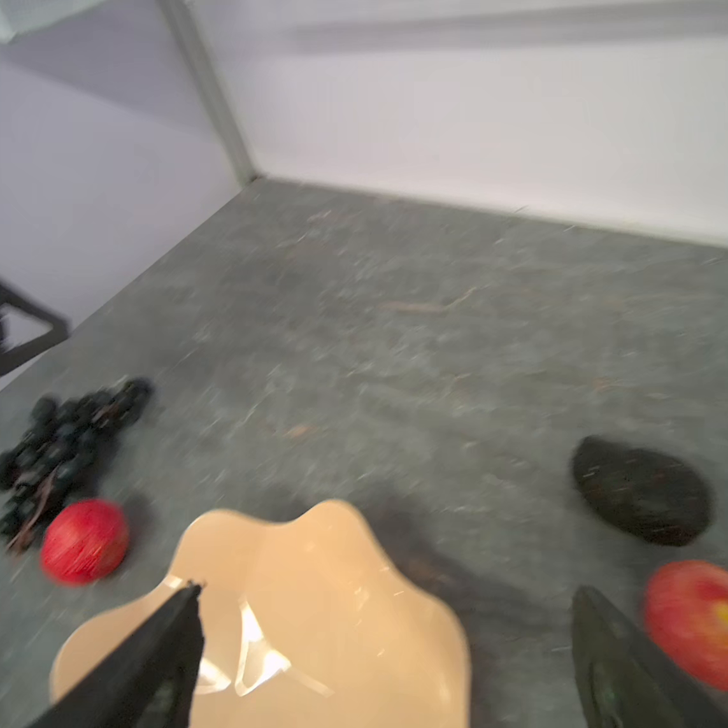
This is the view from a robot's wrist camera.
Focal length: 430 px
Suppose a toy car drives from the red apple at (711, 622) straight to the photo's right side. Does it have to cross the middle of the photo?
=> no
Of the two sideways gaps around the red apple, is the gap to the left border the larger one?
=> yes
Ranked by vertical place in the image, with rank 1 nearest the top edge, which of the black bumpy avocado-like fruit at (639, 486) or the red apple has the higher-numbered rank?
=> the red apple
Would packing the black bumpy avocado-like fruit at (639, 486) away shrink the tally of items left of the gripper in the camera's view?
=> no
